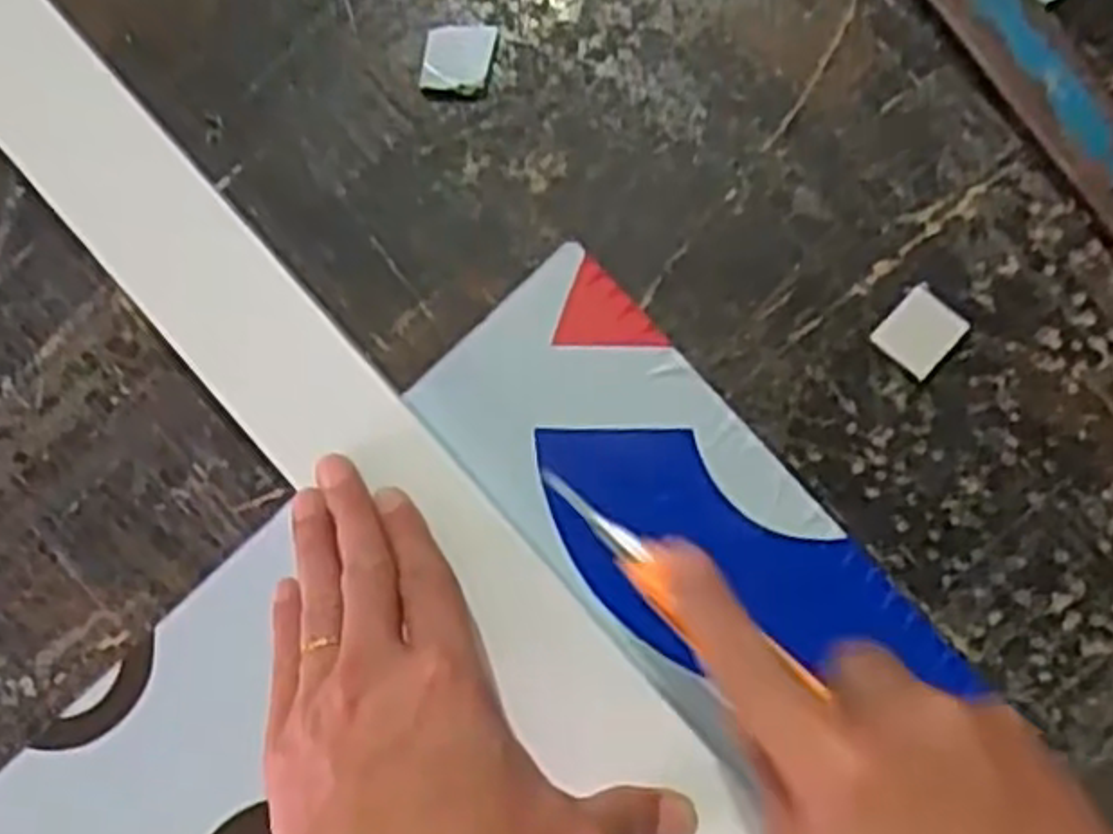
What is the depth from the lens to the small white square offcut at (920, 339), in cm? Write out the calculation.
Edge pixels: (946, 303), (893, 362)
True size across the view ≈ 2.9 cm
Size in the image = √((946 - 893)² + (362 - 303)²) = 79 px
Focal length ≈ 1150 px
Distance = focal length × true size / size in the image = 1150 × 2.9 / 79 = 42.2 cm
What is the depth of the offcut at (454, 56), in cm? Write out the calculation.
Edge pixels: (421, 60), (493, 60)
True size across the view ≈ 2.8 cm
Size in the image = 493 - 421 = 72 px
Distance = focal length × true size / size in the image = 1150 × 2.8 / 72 = 44.7 cm
